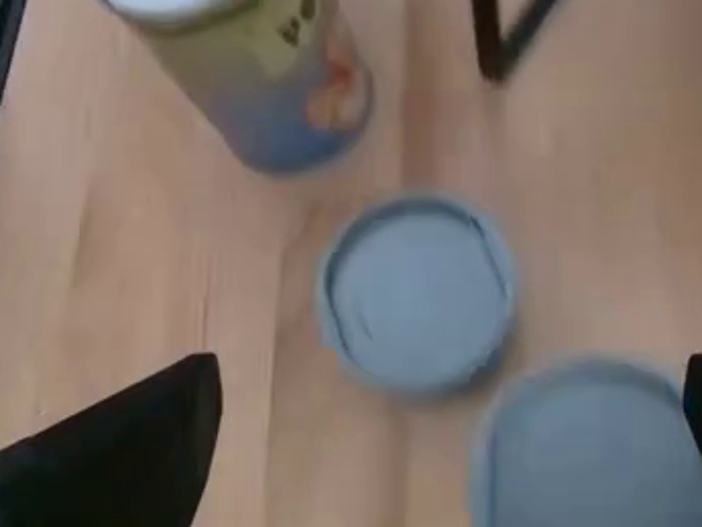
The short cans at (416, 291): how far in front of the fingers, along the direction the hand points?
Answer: Estimated 10.0 cm.
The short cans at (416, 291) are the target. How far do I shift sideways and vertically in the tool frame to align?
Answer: You'd move 0.5 cm left and 2.7 cm down.
